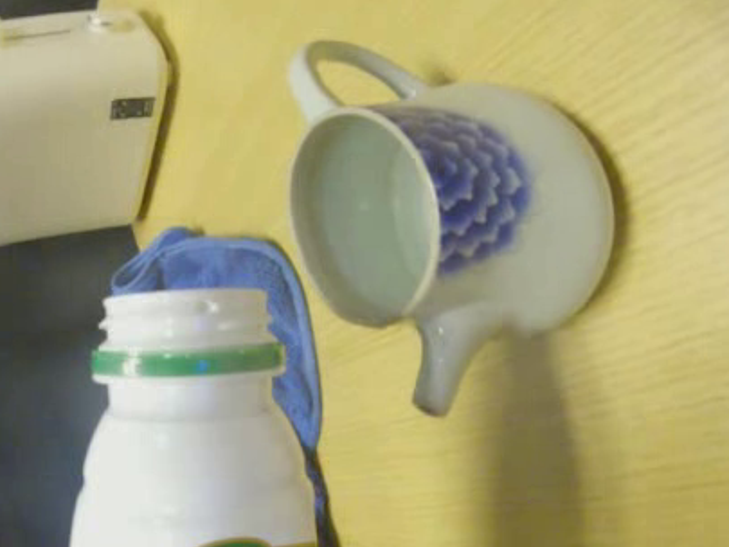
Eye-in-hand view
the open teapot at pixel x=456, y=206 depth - 0.136 m
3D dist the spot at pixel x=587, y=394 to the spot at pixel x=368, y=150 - 0.111 m
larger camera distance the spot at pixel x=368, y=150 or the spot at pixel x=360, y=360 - the spot at pixel x=360, y=360
